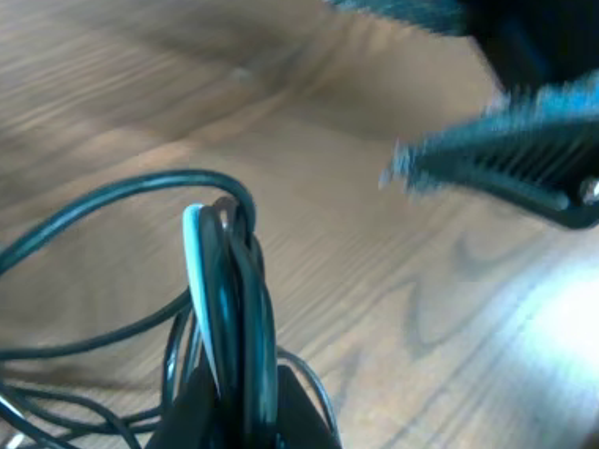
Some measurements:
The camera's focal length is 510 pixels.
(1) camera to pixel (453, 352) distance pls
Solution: Its depth is about 16.4 in.
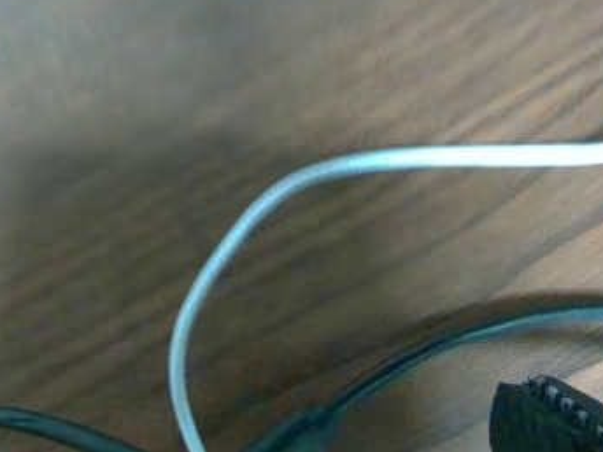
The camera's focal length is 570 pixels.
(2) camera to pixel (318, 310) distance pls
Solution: Its depth is about 5.8 in.
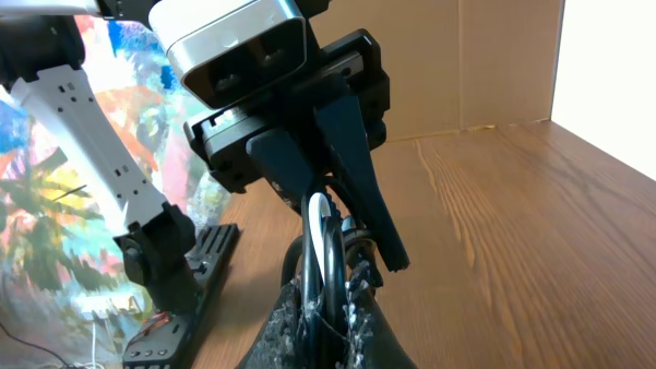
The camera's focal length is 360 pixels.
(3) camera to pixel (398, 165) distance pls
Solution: Its depth is about 32.4 in.
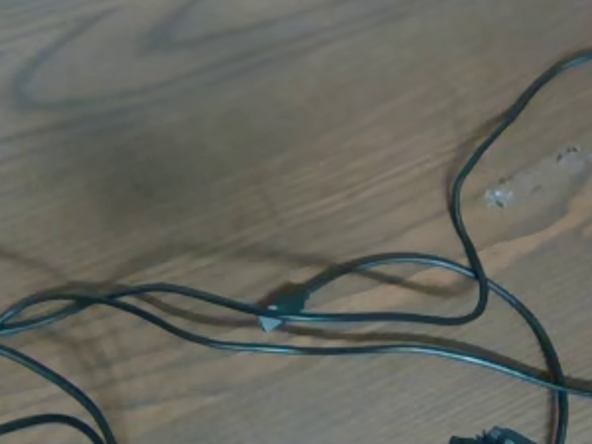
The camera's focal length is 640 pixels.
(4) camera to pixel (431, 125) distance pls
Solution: Its depth is about 17.9 in.
